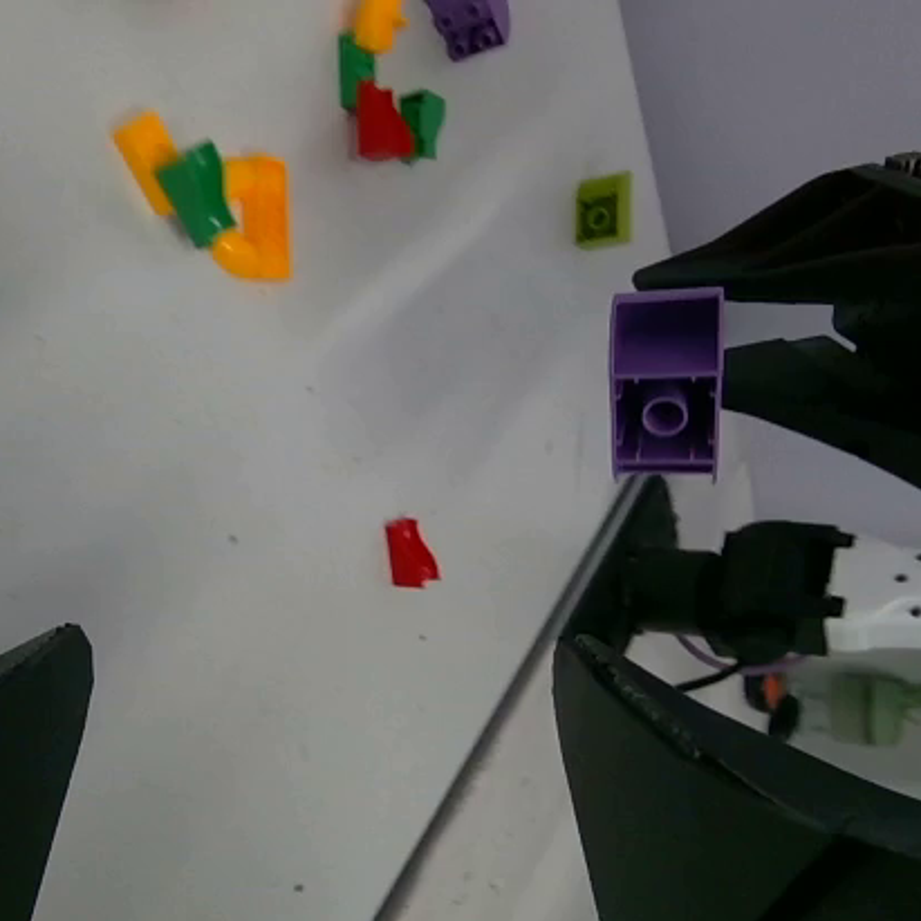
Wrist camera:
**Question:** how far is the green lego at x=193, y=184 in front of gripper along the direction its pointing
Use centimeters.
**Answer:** Approx. 20.7 centimeters.

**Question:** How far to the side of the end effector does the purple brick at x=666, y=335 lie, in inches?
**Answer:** 3.7 inches to the right.

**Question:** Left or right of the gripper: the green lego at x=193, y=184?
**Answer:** Left.

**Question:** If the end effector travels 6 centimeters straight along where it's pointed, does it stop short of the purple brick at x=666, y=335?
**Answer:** Yes.

